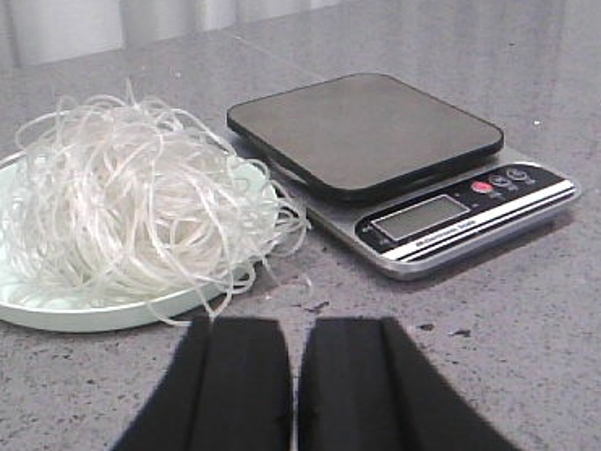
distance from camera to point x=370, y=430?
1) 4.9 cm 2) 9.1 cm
2)
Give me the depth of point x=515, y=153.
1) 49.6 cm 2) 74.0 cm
1)
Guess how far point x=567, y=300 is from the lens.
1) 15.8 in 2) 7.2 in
1)
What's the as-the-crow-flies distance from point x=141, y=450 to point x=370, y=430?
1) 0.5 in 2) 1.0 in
2)
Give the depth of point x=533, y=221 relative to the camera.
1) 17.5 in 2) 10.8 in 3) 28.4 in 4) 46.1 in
1)
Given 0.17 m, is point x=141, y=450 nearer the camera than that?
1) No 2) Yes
2)
